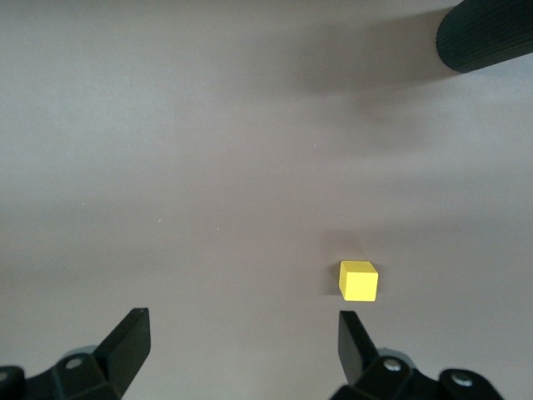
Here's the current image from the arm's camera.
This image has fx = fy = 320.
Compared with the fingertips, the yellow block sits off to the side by 0.153 m right.
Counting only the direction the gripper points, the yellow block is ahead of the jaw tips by 0.325 m.
